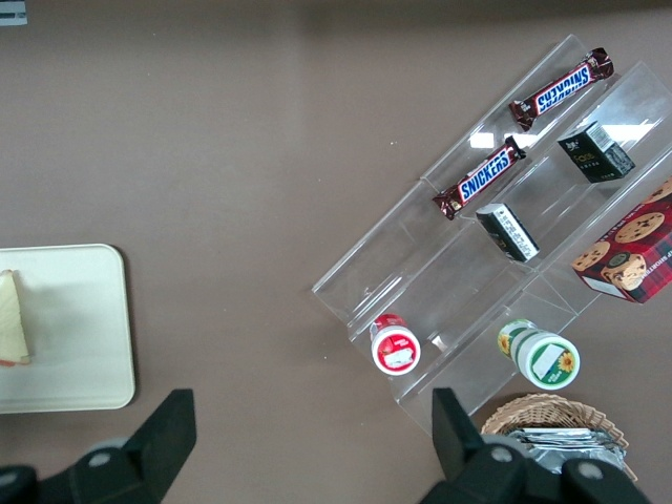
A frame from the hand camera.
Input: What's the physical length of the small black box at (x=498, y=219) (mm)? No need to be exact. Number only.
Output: 76
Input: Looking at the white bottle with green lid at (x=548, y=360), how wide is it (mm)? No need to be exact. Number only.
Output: 48
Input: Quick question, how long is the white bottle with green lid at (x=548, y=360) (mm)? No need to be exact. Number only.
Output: 90
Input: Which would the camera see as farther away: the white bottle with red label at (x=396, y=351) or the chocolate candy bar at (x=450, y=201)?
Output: chocolate candy bar
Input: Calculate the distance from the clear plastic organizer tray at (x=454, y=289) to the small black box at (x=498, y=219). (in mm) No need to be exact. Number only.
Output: 185
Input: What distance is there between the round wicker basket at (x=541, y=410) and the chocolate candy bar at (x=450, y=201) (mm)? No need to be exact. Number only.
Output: 342
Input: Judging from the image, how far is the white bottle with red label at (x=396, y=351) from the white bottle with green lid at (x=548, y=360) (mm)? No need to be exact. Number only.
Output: 143
